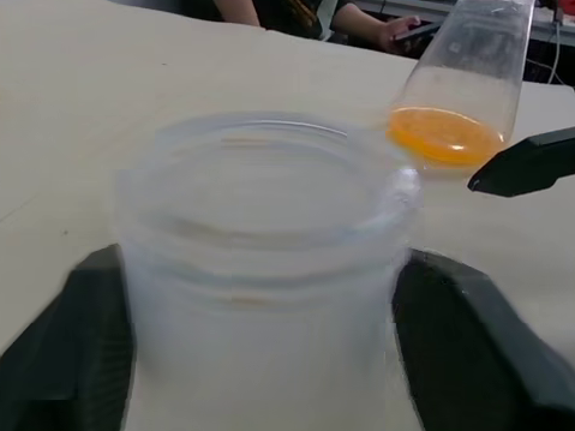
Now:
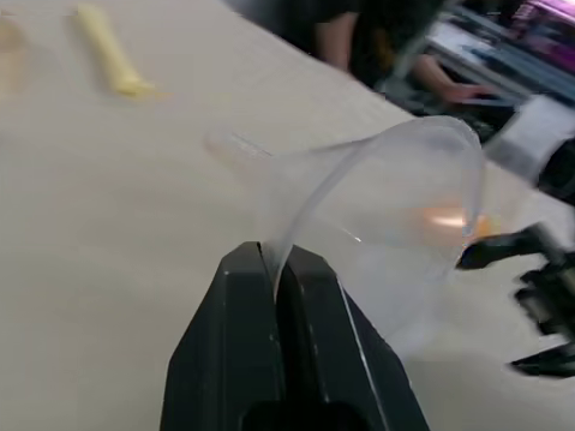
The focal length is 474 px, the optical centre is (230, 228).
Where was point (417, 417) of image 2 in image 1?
on the gripper
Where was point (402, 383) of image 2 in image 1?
on the gripper
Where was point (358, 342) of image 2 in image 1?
on the gripper
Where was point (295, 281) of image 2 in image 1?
on the gripper
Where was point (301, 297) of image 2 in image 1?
on the gripper
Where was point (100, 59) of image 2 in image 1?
out of view
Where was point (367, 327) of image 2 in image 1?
on the gripper
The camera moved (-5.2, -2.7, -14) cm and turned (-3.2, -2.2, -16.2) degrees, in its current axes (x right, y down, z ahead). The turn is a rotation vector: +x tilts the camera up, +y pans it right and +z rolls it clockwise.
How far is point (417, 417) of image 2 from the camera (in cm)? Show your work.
Same point in image 1: it moves with the camera, so can't triangulate
Depth by eye: about 6.0 cm
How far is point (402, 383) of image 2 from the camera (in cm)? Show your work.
Same point in image 1: it moves with the camera, so can't triangulate
Depth by eye: about 6.3 cm
